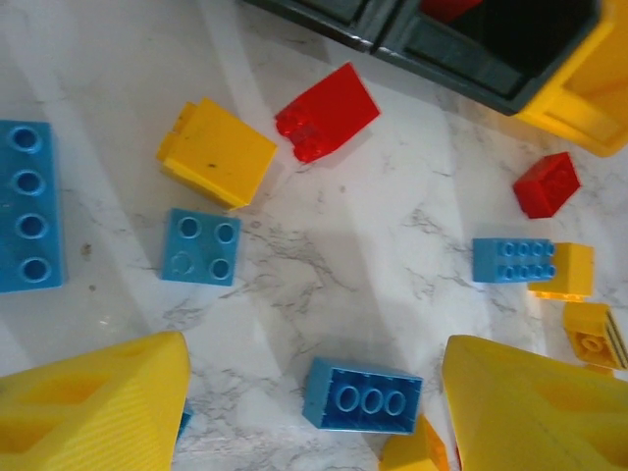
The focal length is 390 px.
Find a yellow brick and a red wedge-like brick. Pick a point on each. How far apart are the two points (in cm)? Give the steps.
Yellow brick: at (561, 270), depth ≈ 27.9 cm
Red wedge-like brick: at (327, 111), depth ≈ 18.8 cm
Offset in the image plane ≈ 19.6 cm
Depth offset = 27.9 - 18.8 = 9.1 cm
Total distance = √(offset in the image plane² + depth offset²) = √(19.6² + 9.1²) = 21.6 cm
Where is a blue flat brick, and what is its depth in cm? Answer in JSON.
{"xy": [512, 260], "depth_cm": 26.4}
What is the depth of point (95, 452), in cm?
5.8
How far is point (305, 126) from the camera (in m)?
0.191
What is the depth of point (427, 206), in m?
0.257
